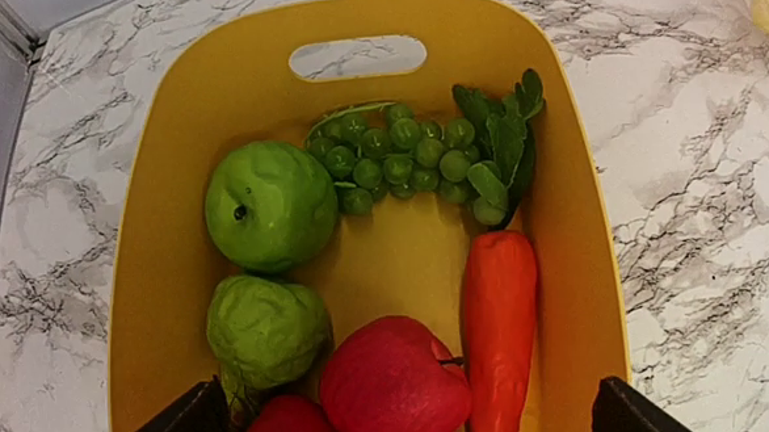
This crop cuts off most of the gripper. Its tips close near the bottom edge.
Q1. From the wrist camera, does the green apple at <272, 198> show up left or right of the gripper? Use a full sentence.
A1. Measured against the claw, the green apple at <272, 198> lies left.

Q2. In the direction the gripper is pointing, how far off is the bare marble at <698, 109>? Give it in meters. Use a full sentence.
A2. The forward offset of the bare marble at <698, 109> from the gripper's fingertips along the gripper's axis is 0.246 m.

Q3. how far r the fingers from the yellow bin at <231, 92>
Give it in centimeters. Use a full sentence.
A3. Measured from the fingertips, the yellow bin at <231, 92> is 22.0 cm away.

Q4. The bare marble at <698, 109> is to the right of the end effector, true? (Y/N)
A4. Y

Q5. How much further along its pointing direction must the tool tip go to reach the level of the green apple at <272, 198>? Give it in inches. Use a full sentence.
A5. Projected onto the approach axis, the distance from the fingertips to the green apple at <272, 198> comes to 5.3 in.

